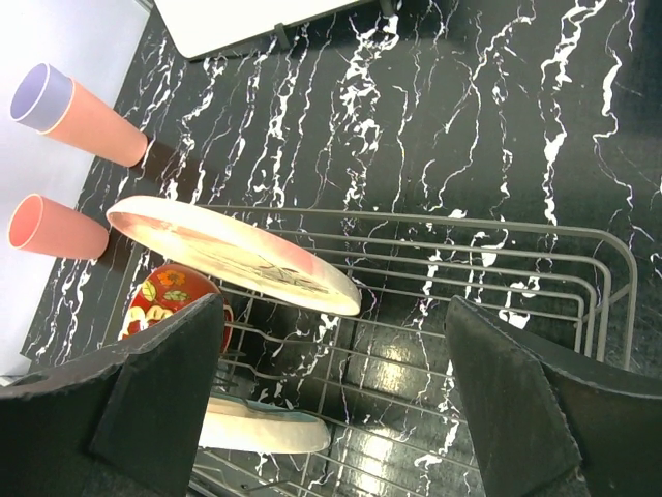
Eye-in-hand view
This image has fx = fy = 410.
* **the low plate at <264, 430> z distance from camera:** 0.234 metres
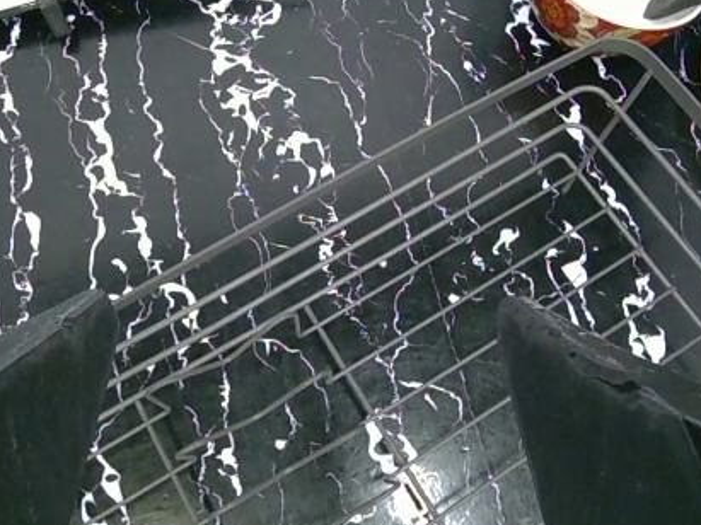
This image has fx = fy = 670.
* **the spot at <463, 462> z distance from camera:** 0.387 metres
